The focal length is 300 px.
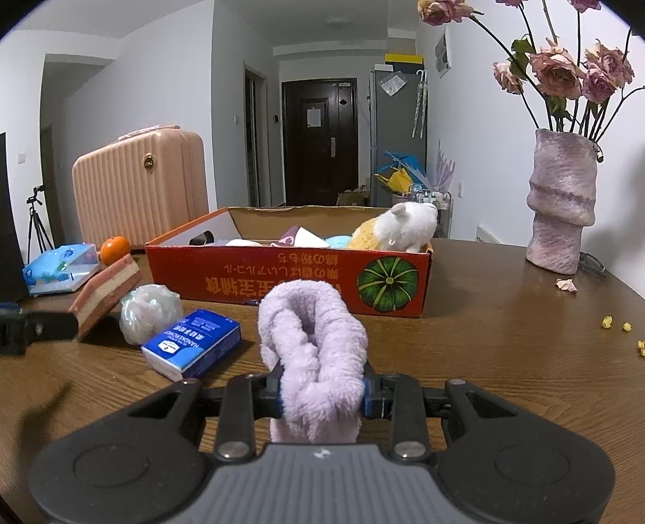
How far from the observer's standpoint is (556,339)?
0.803ft

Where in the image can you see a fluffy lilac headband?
(315, 343)

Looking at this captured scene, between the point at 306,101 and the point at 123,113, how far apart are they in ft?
9.185

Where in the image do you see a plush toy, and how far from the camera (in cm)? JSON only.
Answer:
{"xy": [399, 230], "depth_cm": 27.4}

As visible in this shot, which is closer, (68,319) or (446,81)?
(68,319)

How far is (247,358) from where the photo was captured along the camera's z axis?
9.72 inches

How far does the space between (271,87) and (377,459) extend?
188.34 inches

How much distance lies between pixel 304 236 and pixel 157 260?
18.3cm

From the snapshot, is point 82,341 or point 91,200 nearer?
point 82,341

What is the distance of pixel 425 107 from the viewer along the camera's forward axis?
2.398 m

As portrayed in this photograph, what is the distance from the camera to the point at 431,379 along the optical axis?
0.216 meters

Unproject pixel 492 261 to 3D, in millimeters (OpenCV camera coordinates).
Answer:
(282, -49, 445)

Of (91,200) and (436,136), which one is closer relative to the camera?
(91,200)

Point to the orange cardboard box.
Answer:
(290, 275)

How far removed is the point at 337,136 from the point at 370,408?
484.4cm

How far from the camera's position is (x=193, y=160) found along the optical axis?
0.519 meters

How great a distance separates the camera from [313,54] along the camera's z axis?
3.582 m

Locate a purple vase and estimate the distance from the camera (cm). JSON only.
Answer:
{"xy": [562, 210], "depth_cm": 35.2}

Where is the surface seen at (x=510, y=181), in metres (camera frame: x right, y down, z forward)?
(0.734, -0.427, 0.953)

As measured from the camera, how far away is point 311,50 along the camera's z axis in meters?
3.409

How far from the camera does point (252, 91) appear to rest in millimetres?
3198
